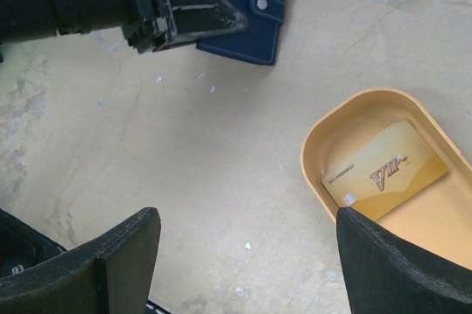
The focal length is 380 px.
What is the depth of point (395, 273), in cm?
9.0
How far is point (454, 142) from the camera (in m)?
0.30
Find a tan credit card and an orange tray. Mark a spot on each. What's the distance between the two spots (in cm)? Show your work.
Tan credit card: pixel (395, 165), depth ≈ 30.7 cm
Orange tray: pixel (454, 219), depth ≈ 29.2 cm
Difference in the image plane ≈ 5.8 cm
Depth difference = 30.7 − 29.2 = 1.5 cm
Distance = √(difference in the image plane² + depth difference²) = √(5.8² + 1.5²) = 6.0 cm
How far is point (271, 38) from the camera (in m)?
0.36
